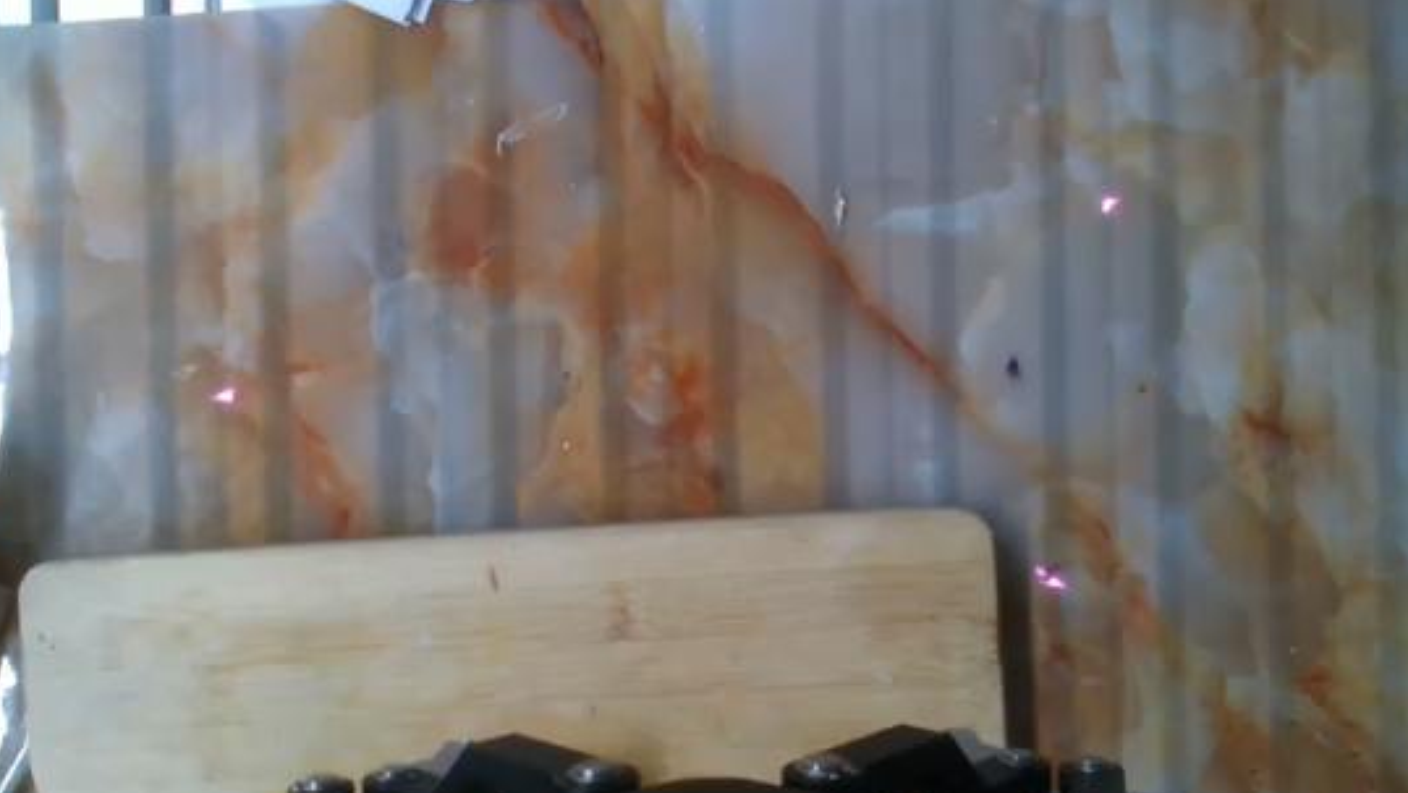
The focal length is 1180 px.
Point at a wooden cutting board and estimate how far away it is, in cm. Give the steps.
Position in the image: (543, 660)
Edges: (29, 734), (1000, 669)
Size in pixels = sqrt((1000 - 29)^2 + (734 - 669)^2) = 973 px
Physical size: about 33.3 cm
Depth = focal length * physical size / size in pixels = 1180 * 33.3 / 973 = 40.4 cm
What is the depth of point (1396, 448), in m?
0.431
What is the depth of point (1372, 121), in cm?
43.0
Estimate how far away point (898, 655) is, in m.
0.409
